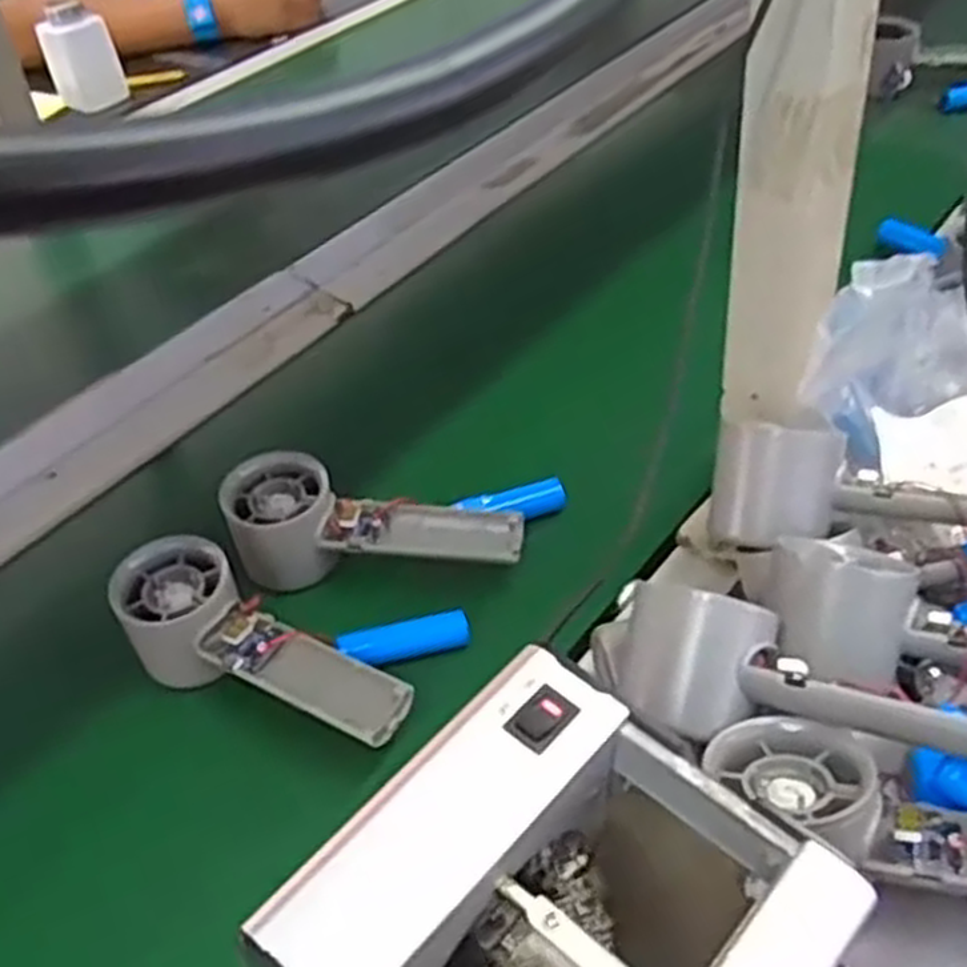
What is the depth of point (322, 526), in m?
0.520
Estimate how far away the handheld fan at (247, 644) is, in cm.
48.6
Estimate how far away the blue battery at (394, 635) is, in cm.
51.2
